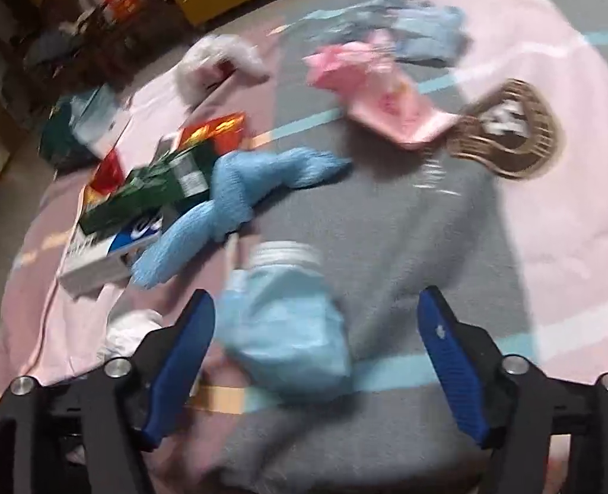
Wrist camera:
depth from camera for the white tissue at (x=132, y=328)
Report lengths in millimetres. 177mm
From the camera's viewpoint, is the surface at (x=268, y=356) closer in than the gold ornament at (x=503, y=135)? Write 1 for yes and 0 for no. 1
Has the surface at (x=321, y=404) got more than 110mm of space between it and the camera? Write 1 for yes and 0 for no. 1
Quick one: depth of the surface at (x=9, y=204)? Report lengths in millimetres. 2383mm
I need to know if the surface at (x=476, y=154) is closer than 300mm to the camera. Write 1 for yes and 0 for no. 1
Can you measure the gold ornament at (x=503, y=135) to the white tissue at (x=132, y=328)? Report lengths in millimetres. 233mm
